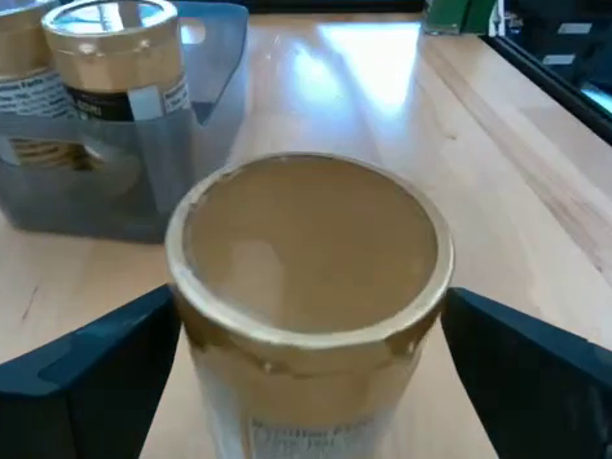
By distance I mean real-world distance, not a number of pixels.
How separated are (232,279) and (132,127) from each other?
11.2 centimetres

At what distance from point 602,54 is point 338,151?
558 millimetres

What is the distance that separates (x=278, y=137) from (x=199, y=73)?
7.7 cm

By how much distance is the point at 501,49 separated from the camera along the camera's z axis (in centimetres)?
49.3

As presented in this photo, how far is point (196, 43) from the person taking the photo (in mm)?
310

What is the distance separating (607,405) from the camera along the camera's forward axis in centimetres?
6.4

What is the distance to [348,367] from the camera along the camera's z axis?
2.90 inches

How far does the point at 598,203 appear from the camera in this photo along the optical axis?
28.2 cm

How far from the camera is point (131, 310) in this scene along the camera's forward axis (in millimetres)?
83

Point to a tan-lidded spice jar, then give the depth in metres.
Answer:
(309, 268), 0.120 metres

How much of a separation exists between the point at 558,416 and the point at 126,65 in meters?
0.185

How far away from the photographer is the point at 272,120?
345 mm

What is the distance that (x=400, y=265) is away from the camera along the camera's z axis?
0.104 metres

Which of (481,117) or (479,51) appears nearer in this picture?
(481,117)

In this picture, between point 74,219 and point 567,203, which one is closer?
point 74,219

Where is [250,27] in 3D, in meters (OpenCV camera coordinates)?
(-0.070, -0.250, 0.517)

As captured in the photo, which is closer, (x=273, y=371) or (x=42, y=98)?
(x=273, y=371)

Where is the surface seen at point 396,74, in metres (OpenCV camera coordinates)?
(0.089, -0.154, 0.426)
